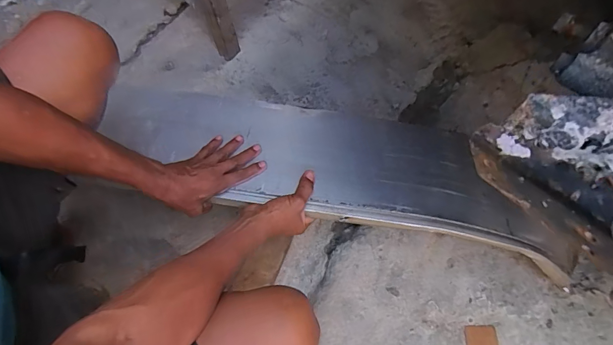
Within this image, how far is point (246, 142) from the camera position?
2.093 feet

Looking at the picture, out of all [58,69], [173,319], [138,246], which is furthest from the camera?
[138,246]

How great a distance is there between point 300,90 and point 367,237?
14.67 inches

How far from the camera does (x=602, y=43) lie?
331 millimetres

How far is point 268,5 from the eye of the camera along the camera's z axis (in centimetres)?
93.1

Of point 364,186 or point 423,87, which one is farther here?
point 423,87

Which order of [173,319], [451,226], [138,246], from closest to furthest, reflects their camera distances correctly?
[173,319] < [451,226] < [138,246]

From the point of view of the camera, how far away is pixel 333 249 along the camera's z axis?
71.0 cm

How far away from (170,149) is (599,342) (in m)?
0.816

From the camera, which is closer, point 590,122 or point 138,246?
point 590,122

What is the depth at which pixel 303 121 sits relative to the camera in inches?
26.70

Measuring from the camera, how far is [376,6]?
3.071 ft

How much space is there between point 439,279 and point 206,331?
45.5 centimetres

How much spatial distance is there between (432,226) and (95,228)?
64.2 centimetres

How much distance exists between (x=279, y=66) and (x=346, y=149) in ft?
1.107

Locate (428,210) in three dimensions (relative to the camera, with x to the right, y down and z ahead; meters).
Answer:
(0.191, 0.059, 0.582)

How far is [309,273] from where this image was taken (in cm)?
70.1

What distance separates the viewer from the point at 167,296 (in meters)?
0.373

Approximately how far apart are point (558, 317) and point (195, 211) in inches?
25.98

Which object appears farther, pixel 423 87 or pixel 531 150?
pixel 423 87

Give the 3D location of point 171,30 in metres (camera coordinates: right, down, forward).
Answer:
(-0.329, -0.345, 0.882)

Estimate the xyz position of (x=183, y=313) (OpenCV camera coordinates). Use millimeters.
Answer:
(-129, 148, 376)

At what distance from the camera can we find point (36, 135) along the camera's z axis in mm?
383
